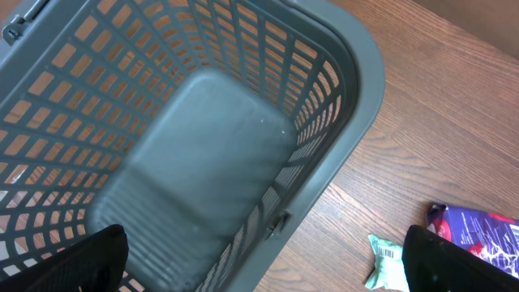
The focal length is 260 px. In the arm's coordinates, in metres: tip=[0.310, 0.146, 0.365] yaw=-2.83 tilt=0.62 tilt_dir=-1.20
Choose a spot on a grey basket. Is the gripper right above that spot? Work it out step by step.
Grey basket: at (219, 203)
Where the gripper would land: (267, 200)
Offset right in the image ≈ -0.085 m
Offset up in the image ≈ -0.008 m
Image right, in the arm's axes = (cos(yaw), sin(yaw)) = (cos(-2.83), sin(-2.83)) = (-0.952, -0.307)
Image up, in the arm's axes = (-sin(yaw), cos(yaw)) = (0.307, -0.952)
Move = offset right × image right + offset up × image up = -0.085 × (-0.952, -0.307) + (-0.008) × (0.307, -0.952) = (0.078, 0.034) m
Goal = tip + move = (0.310, 0.146) + (0.078, 0.034) = (0.388, 0.180) m
Length of the move = √(0.078² + 0.034²) = 0.085 m
Lined up (within 0.02 m)? 0.085 ≥ 0.02, so no
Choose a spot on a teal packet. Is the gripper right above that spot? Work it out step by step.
Teal packet: at (388, 278)
Where the gripper would land: (267, 200)
Offset right in the image ≈ 0.193 m
Offset up in the image ≈ -0.119 m
Image right, in the arm's axes = (cos(yaw), sin(yaw)) = (cos(-2.83), sin(-2.83)) = (-0.952, -0.307)
Image up, in the arm's axes = (-sin(yaw), cos(yaw)) = (0.307, -0.952)
Move = offset right × image right + offset up × image up = 0.193 × (-0.952, -0.307) + (-0.119) × (0.307, -0.952) = (-0.220, 0.054) m
Goal = tip + move = (0.310, 0.146) + (-0.220, 0.054) = (0.090, 0.200) m
Length of the move = √((-0.220)² + 0.054²) = 0.227 m
Lined up (within 0.02 m)? 0.227 ≥ 0.02, so no
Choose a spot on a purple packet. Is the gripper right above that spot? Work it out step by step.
Purple packet: at (482, 231)
Where the gripper would land: (267, 200)
Offset right in the image ≈ 0.308 m
Offset up in the image ≈ -0.037 m
Image right, in the arm's axes = (cos(yaw), sin(yaw)) = (cos(-2.83), sin(-2.83)) = (-0.952, -0.307)
Image up, in the arm's axes = (-sin(yaw), cos(yaw)) = (0.307, -0.952)
Move = offset right × image right + offset up × image up = 0.308 × (-0.952, -0.307) + (-0.037) × (0.307, -0.952) = (-0.305, -0.059) m
Goal = tip + move = (0.310, 0.146) + (-0.305, -0.059) = (0.005, 0.087) m
Length of the move = √((-0.305)² + (-0.059)²) = 0.311 m
Lined up (within 0.02 m)? 0.311 ≥ 0.02, so no
